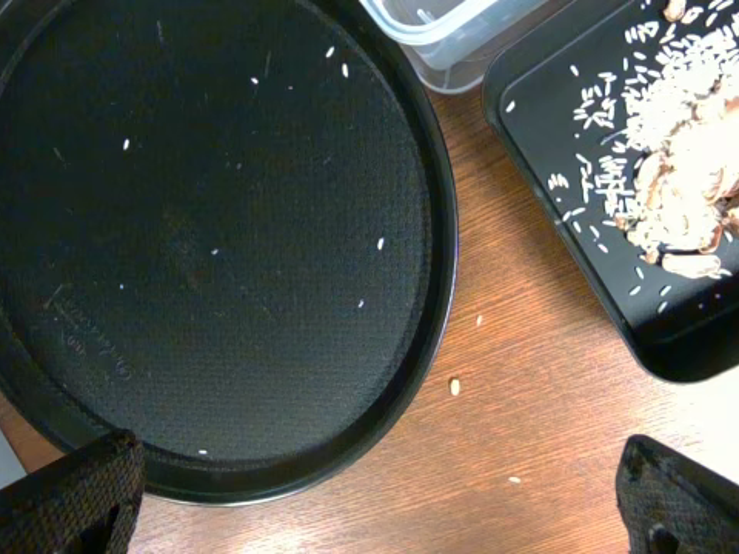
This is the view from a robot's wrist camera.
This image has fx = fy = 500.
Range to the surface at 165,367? About 35.0 cm from the camera.
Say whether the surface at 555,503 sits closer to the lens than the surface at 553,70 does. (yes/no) no
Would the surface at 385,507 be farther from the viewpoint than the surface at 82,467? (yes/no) yes
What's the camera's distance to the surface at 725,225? About 24.9 cm from the camera.
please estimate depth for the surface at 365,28 The surface at 365,28 sits about 26.5 cm away.
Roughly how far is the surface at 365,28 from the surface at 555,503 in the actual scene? My estimate is 30.0 cm.
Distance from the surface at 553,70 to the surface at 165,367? 30.8 cm or so.
